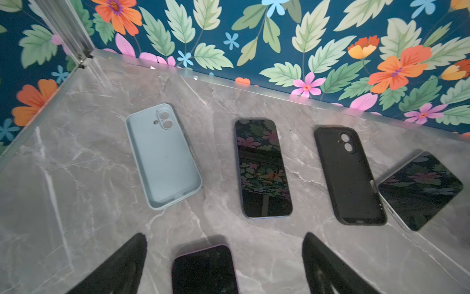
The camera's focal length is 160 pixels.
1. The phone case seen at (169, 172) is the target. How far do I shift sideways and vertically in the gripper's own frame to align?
Left 3.1 inches, down 1.8 inches
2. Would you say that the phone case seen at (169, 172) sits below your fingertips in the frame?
No
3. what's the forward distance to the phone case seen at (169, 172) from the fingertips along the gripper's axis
Around 5.4 inches
